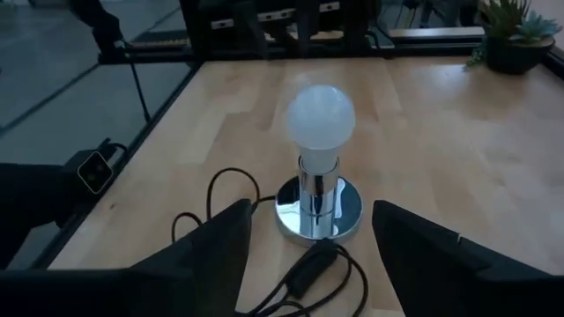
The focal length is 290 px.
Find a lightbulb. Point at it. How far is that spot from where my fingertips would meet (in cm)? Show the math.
Where the fingertips would meet: at (312, 209), depth ≈ 10.9 cm
Lightbulb: at (322, 121), depth ≈ 22.6 cm
Ahead = object depth − fingertip depth = 22.6 − 10.9 = 11.7 cm
Right of the fingertips ≈ 1.9 cm
Down from the fingertips ≈ -4.9 cm
Total distance = √(ahead² + right² + down²) = √(11.7² + 1.9² + (-4.9)²) = 12.8 cm
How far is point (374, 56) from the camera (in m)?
0.641
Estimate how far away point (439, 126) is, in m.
0.433
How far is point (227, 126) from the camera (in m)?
0.472
